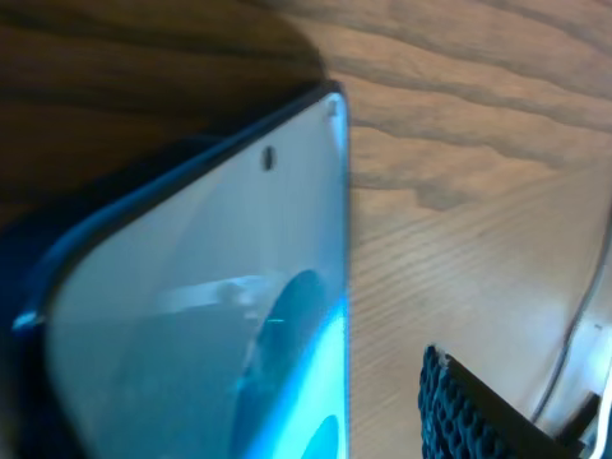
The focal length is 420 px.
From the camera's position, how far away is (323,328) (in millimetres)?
108

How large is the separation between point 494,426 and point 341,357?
0.06 metres

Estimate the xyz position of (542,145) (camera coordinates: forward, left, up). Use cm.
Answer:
(16.6, -9.8, 3.4)

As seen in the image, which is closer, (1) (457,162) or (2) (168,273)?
(2) (168,273)

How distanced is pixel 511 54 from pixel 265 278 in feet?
0.35

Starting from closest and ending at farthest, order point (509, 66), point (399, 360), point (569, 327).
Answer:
point (509, 66) → point (399, 360) → point (569, 327)

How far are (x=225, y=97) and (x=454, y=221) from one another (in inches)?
3.83

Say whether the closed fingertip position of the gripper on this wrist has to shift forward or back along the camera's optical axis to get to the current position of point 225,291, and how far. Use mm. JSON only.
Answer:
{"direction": "back", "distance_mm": 17}

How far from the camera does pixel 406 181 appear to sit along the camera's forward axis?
0.12 m

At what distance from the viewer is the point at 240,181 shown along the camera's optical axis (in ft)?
0.25

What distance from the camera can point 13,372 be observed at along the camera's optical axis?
0.06 m

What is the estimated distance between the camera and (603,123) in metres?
0.20

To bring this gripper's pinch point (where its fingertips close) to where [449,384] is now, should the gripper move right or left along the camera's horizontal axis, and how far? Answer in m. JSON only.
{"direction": "right", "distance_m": 0.025}

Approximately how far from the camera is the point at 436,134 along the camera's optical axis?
11.9 cm

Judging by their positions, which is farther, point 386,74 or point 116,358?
point 386,74

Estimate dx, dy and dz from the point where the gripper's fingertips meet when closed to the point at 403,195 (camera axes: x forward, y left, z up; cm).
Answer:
(2.4, -2.6, 4.4)

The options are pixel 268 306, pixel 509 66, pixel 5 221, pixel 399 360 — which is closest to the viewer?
pixel 5 221

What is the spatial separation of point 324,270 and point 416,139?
0.04m

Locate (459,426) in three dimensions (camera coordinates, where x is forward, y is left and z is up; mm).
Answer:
(75, -28, -36)

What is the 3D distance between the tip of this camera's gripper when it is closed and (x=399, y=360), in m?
0.07

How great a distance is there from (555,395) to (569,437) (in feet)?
0.59

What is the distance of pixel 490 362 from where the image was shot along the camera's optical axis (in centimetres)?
22.4

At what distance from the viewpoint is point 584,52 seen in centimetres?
16.1

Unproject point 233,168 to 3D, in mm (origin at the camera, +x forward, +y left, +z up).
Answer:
(73, 13, 11)

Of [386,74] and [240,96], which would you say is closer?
[240,96]

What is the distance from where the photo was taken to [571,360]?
36.7cm
